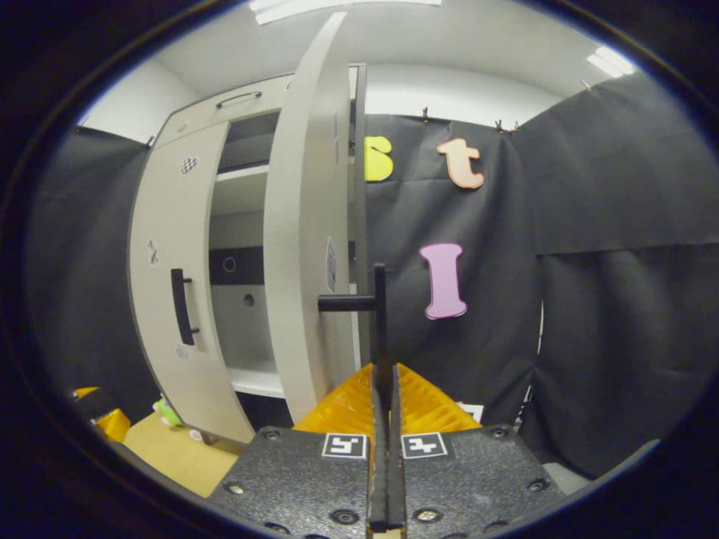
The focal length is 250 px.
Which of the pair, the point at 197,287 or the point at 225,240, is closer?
the point at 197,287

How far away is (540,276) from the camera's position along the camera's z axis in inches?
32.14

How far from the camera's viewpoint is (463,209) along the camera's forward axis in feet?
2.791

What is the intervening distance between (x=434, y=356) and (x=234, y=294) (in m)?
0.761

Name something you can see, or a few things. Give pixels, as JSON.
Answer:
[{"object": "desk", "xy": [179, 457]}, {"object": "small green toy", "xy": [164, 409]}]

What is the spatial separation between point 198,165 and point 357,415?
0.490 meters

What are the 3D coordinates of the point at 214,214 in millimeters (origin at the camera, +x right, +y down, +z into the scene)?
(-432, -185, 604)

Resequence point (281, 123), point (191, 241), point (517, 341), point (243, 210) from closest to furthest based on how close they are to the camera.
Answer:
point (281, 123) < point (191, 241) < point (243, 210) < point (517, 341)

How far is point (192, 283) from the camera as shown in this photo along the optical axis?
342mm

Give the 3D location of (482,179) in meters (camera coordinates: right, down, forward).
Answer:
(0.506, -0.437, 0.849)

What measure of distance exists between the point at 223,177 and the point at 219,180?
0.011 meters

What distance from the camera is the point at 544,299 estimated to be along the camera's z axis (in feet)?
2.621

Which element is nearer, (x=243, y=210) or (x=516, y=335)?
(x=243, y=210)

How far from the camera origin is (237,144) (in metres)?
0.455

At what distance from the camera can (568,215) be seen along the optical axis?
629mm

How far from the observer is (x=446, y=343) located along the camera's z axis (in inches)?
33.65

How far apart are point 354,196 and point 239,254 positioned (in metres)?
0.469

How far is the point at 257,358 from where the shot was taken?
648 mm
